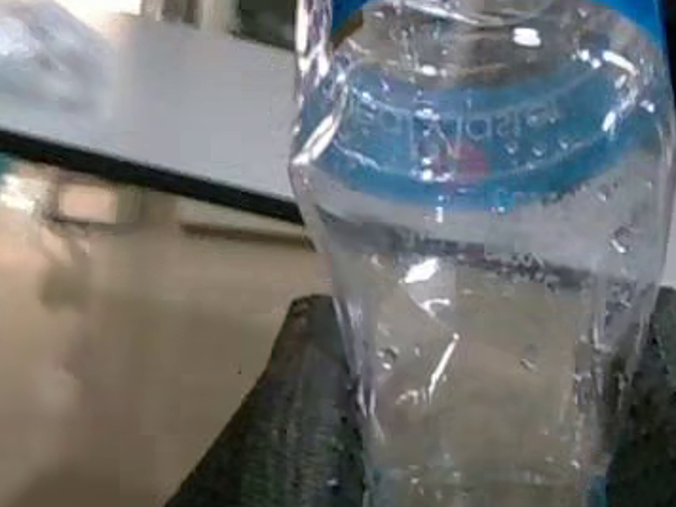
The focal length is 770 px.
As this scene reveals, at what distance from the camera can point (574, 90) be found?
0.266 ft

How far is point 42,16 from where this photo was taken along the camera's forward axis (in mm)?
786

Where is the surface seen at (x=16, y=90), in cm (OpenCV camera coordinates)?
(-28.7, -14.6, 73.0)

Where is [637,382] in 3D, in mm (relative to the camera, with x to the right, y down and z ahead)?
(30, 13, 73)

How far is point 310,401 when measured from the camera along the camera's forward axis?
2.86 inches

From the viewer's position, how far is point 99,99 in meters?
0.795

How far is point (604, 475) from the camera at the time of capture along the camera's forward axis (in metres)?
0.071

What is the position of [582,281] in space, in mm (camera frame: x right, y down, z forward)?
(24, 3, 74)

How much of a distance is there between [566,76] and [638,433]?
3.8 cm

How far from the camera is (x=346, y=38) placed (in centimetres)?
9.0

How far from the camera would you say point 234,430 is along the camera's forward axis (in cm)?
7.3

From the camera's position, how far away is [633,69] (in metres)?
0.081

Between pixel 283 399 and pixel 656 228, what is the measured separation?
0.138ft

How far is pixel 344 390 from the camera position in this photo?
75mm
